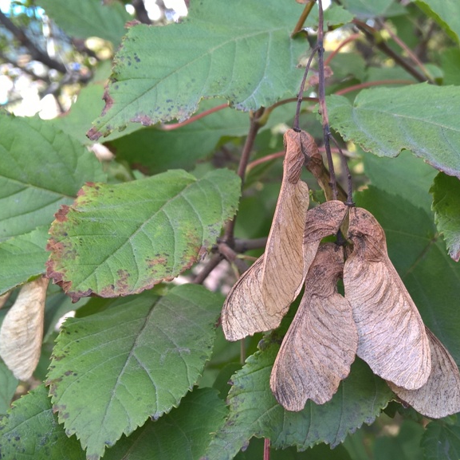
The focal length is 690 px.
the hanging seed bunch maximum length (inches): 2.5
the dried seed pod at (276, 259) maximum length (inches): 1.6
